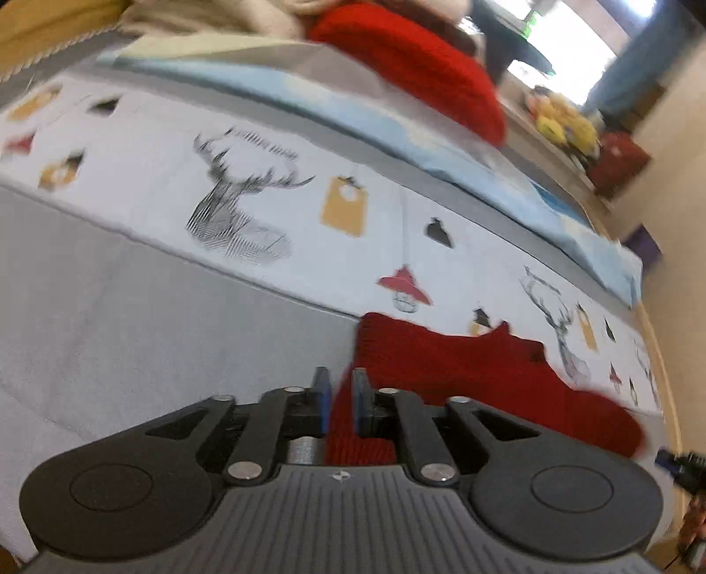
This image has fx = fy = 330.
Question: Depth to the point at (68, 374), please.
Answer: 8.0 inches

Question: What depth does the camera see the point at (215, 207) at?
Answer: 14.6 inches

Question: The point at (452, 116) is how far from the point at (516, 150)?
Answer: 27.8 inches

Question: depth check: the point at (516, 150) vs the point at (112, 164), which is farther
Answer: the point at (516, 150)

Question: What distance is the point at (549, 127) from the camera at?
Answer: 44.7 inches

